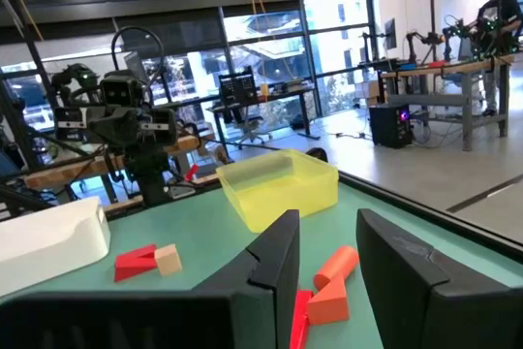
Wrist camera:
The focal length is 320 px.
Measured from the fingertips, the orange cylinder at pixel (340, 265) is 27.4 centimetres away.
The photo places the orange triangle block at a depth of 31.4 centimetres.
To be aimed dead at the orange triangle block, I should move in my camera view down.
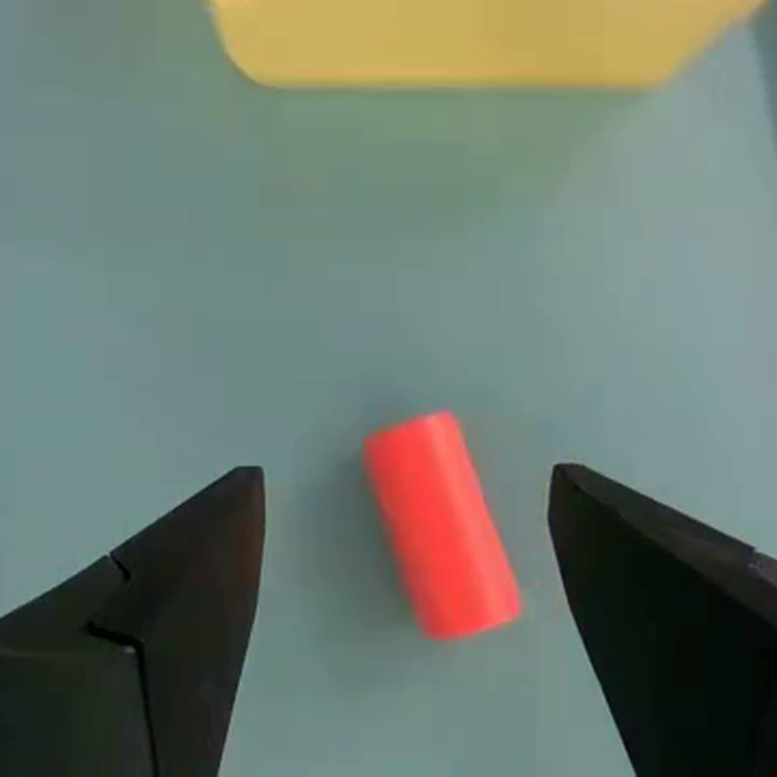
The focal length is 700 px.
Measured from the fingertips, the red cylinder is 10.0 centimetres away.
